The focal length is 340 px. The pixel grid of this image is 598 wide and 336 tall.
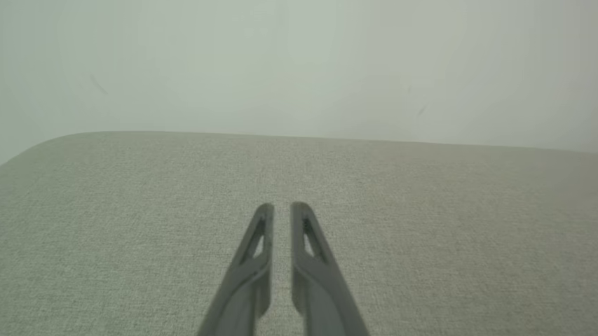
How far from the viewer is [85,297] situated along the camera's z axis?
20.7cm

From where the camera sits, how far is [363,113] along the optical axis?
65.4 cm

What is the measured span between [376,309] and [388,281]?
26mm

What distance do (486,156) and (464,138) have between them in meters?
0.251

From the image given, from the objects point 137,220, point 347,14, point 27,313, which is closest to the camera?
point 27,313

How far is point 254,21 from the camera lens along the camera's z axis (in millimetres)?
579

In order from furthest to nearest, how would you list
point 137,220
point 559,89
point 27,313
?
point 559,89 > point 137,220 > point 27,313

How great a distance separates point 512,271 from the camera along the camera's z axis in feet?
0.834

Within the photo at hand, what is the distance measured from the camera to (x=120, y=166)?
0.365m

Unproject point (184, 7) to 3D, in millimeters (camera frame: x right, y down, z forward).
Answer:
(-185, -260, 564)

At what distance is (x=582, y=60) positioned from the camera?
2.082ft

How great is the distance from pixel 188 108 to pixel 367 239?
470 mm

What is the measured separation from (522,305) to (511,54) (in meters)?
0.535

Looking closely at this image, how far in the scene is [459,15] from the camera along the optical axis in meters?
0.595

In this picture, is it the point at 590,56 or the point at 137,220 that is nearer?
the point at 137,220

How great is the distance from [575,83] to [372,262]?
64.2 centimetres

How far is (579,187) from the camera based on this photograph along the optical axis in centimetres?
38.8

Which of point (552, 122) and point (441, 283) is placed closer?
point (441, 283)

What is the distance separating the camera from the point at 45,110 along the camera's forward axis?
0.613 metres

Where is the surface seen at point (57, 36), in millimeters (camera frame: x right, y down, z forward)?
(-410, -226, 566)

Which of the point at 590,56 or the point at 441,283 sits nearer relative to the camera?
the point at 441,283

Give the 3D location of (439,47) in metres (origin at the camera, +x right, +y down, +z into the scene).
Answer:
(0.239, -0.203, 0.613)

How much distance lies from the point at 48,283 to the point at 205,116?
456mm
